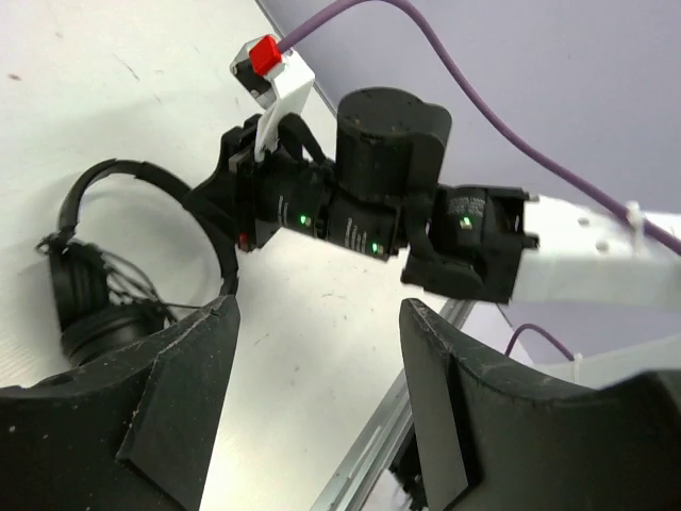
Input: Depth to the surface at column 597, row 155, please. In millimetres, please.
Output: That's 564 millimetres.
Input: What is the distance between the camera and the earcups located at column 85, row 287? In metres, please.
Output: About 0.289 metres from the camera.
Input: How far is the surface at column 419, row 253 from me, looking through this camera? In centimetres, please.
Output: Approximately 27.9 centimetres.
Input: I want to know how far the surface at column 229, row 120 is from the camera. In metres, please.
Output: It's 0.512 metres away.
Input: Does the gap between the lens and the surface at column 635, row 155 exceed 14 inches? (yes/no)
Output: Yes.
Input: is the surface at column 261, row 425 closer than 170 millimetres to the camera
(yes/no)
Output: No.
